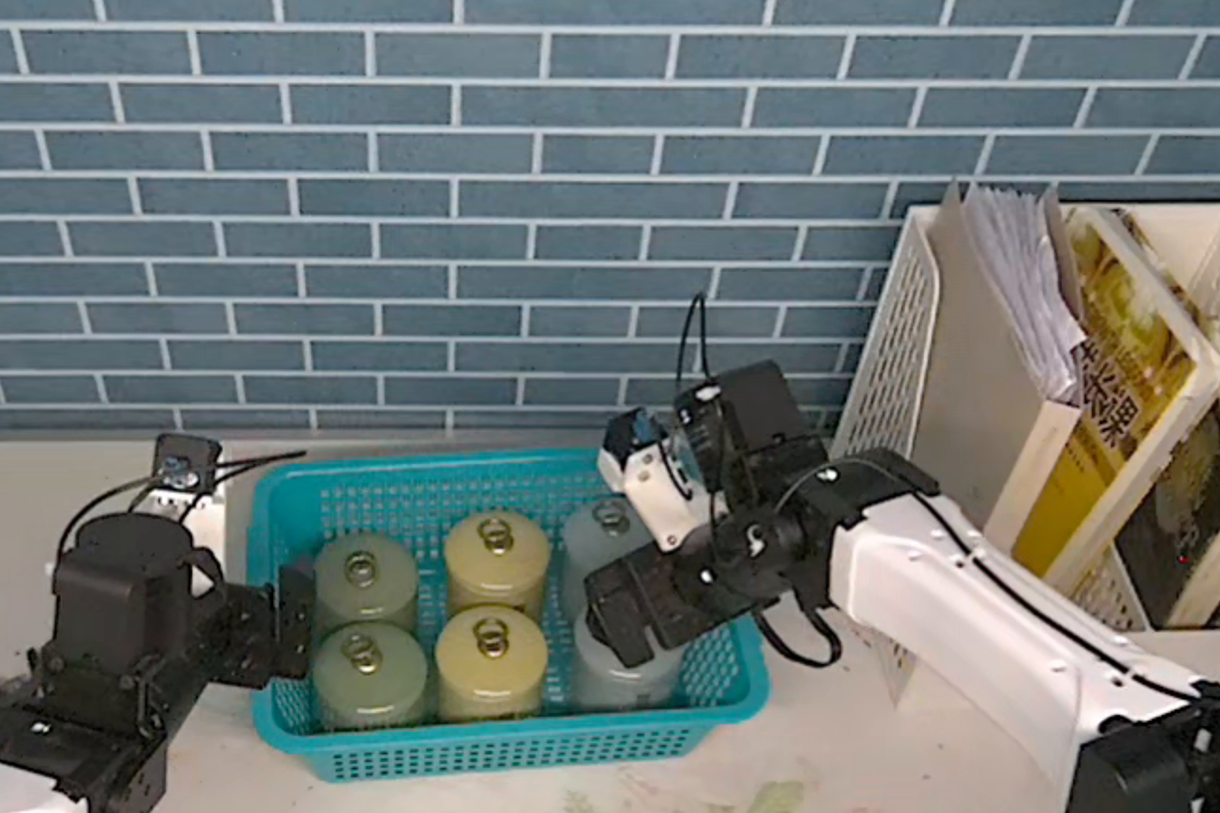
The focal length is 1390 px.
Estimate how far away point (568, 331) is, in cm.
118.7
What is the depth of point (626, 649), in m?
0.884
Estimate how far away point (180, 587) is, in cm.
68.1
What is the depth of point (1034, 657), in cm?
59.2
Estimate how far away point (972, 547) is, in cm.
64.9
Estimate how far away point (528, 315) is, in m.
1.169
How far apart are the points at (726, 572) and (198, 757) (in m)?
0.433
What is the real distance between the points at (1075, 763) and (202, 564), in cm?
40.1
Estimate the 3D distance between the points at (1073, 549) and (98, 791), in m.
0.757
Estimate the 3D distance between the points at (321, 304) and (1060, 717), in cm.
74.6
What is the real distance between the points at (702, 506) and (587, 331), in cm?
40.7
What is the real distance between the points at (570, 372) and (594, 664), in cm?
34.1
